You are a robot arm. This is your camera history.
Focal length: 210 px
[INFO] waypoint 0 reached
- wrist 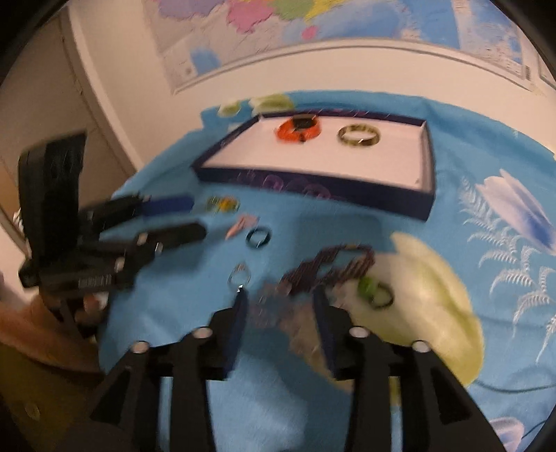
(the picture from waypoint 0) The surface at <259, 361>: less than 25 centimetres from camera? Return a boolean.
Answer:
True
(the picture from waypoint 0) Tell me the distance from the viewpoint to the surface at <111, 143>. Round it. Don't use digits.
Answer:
Eighty-nine centimetres
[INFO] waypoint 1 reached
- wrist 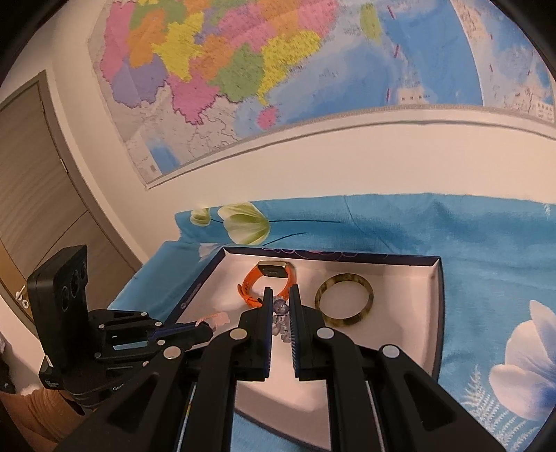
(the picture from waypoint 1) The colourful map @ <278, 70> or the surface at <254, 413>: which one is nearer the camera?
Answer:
The surface at <254, 413>
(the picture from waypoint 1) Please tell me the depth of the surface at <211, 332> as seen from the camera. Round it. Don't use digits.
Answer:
Seventeen centimetres
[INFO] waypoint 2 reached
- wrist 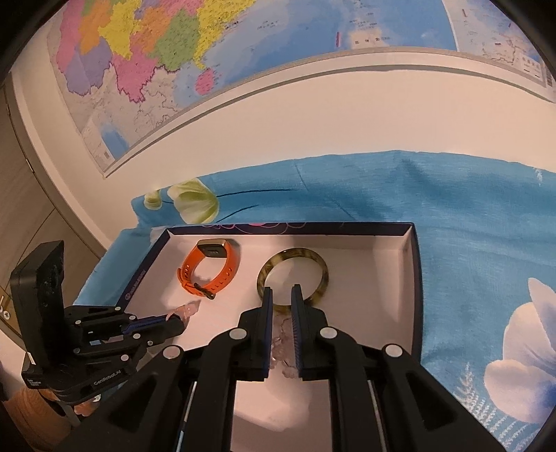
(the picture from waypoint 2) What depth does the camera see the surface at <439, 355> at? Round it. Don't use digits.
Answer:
Nine centimetres
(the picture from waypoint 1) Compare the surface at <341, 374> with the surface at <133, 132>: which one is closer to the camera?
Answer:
The surface at <341, 374>
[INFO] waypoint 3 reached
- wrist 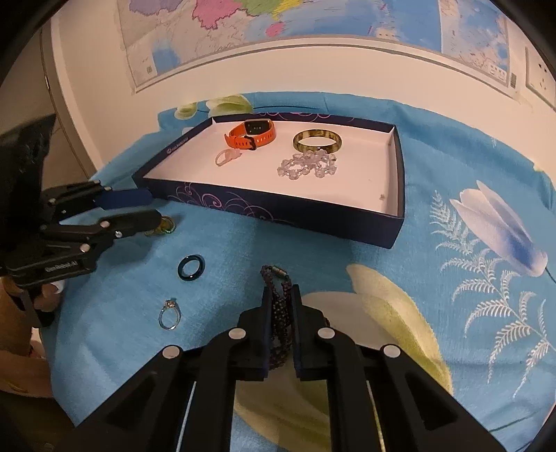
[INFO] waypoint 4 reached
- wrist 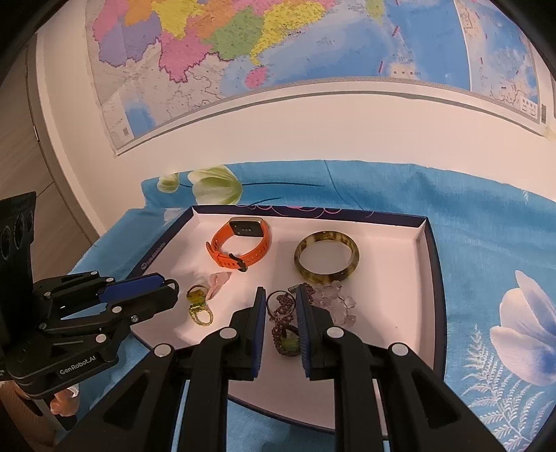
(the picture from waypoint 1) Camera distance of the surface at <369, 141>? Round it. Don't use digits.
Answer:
Twenty-two centimetres
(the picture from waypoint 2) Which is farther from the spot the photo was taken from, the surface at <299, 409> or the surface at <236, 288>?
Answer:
The surface at <236, 288>
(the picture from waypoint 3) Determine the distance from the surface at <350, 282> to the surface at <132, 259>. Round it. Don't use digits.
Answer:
Nineteen centimetres
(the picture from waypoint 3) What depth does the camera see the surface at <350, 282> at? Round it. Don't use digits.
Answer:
Thirteen centimetres
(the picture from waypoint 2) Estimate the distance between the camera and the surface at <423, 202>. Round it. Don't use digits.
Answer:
Eighteen centimetres
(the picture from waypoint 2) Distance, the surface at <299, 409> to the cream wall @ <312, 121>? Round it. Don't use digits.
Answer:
Twenty-six centimetres
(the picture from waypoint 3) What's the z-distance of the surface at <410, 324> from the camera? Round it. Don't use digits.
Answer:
Ten centimetres
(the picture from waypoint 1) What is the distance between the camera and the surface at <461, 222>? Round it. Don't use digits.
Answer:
Nineteen centimetres
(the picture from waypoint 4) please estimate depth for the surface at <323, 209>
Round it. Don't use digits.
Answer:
Twenty-one centimetres
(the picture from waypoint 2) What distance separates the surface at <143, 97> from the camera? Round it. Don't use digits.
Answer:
Twenty-three centimetres
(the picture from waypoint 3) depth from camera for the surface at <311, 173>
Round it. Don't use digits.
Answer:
Twenty-one centimetres
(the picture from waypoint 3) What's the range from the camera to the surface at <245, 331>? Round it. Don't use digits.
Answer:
Eight centimetres
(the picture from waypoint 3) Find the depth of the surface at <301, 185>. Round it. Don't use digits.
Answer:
Twenty centimetres
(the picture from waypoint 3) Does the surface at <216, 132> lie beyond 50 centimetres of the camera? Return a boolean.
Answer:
False
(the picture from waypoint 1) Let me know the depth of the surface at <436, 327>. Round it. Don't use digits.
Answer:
Thirteen centimetres
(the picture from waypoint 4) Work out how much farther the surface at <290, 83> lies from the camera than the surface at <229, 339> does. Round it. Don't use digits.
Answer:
Fourteen centimetres
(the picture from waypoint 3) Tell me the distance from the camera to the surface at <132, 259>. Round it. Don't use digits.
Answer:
Seventeen centimetres
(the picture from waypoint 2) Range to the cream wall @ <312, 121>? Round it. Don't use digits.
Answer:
Twenty centimetres
